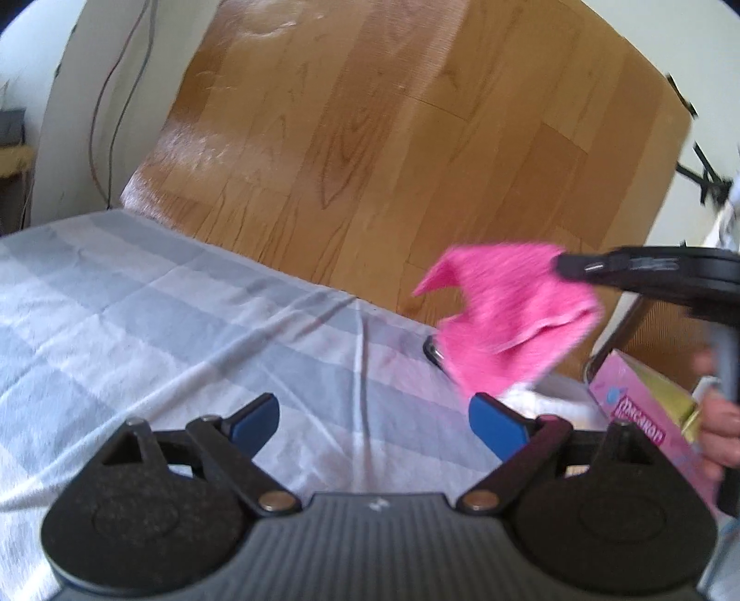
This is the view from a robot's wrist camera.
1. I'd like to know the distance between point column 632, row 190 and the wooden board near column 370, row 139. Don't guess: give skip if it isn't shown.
approximately 39.4 centimetres
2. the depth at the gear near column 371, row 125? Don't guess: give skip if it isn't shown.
skip
